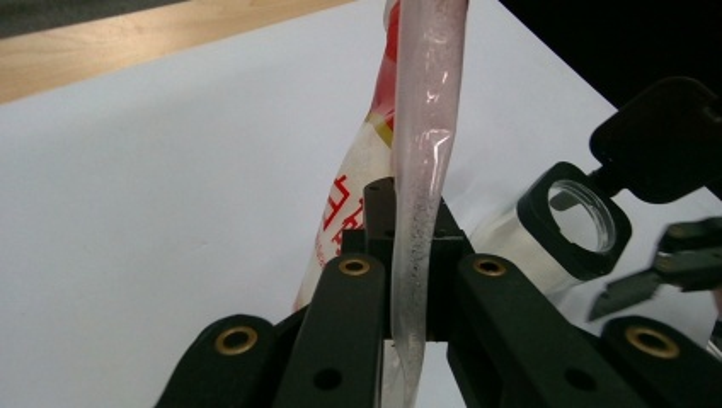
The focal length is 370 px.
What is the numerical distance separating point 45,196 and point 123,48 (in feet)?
0.522

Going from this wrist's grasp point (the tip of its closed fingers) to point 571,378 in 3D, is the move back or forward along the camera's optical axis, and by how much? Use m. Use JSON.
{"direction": "back", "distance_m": 0.060}

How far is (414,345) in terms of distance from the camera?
8.4 centimetres

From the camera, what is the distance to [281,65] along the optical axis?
0.347 meters

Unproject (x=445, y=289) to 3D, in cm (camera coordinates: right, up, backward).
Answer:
(1.9, -2.0, -8.4)

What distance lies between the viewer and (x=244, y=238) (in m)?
0.260

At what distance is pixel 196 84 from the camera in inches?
12.15

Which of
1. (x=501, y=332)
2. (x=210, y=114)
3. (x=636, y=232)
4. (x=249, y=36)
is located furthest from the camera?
(x=636, y=232)

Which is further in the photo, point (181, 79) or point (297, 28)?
point (297, 28)

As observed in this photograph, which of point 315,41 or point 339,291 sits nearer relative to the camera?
point 339,291

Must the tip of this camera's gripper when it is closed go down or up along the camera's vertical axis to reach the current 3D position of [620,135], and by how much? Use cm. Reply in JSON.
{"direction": "up", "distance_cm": 5.1}

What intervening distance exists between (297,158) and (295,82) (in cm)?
8.6

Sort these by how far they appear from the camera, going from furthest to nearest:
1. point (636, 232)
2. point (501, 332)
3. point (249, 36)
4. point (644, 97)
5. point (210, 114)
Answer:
point (636, 232), point (249, 36), point (210, 114), point (644, 97), point (501, 332)

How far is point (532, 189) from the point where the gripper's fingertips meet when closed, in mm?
179

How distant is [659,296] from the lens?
356 mm

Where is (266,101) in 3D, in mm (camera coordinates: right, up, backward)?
(-83, 90, -322)

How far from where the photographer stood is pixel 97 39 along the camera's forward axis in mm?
319

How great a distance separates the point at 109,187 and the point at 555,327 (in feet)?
0.913

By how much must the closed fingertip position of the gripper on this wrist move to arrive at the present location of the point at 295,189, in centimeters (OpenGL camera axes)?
(-6.1, 1.3, -17.9)

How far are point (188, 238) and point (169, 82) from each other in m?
0.140

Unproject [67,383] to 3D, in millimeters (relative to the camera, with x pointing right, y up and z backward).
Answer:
(-157, -96, -196)

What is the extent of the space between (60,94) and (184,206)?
128mm

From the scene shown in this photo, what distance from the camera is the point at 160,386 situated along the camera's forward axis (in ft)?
0.680

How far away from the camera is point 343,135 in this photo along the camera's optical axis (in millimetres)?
331

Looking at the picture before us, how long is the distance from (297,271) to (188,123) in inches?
5.74

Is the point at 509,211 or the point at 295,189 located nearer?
the point at 509,211

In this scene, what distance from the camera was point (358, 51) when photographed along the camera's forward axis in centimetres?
38.7
